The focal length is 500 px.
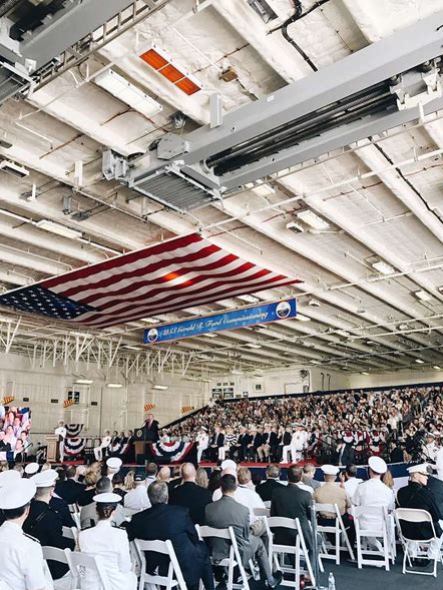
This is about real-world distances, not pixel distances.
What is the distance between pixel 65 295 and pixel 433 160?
9.34 m

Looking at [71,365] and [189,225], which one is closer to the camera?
[189,225]

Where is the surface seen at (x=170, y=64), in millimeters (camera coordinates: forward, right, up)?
(5911, -590, 2686)

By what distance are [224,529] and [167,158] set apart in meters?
4.51

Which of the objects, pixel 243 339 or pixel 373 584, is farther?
pixel 243 339

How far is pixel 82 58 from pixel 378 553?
666 cm

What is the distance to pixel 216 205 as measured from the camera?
9.50 m

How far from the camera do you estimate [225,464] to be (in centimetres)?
729

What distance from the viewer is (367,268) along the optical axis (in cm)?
1417

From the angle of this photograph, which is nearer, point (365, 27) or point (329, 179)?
point (365, 27)

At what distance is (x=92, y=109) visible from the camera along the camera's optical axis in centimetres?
698

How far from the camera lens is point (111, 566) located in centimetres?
396

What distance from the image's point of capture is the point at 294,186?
29.6 ft

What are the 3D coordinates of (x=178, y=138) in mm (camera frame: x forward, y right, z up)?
(6643, -559, 2050)

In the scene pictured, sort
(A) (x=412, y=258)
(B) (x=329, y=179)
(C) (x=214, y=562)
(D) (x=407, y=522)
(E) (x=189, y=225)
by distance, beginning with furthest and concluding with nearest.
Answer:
(A) (x=412, y=258) > (E) (x=189, y=225) > (B) (x=329, y=179) > (D) (x=407, y=522) > (C) (x=214, y=562)

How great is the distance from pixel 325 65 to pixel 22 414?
17.1 meters

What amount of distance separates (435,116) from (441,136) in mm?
710

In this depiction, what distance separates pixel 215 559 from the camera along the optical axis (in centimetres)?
506

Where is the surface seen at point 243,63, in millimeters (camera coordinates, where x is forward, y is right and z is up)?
(6286, 267, 2867)

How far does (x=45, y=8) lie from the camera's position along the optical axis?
4631 millimetres

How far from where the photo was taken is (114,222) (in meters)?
10.7

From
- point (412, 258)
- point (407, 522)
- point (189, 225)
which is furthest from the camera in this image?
point (412, 258)

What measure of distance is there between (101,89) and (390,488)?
6.64 metres
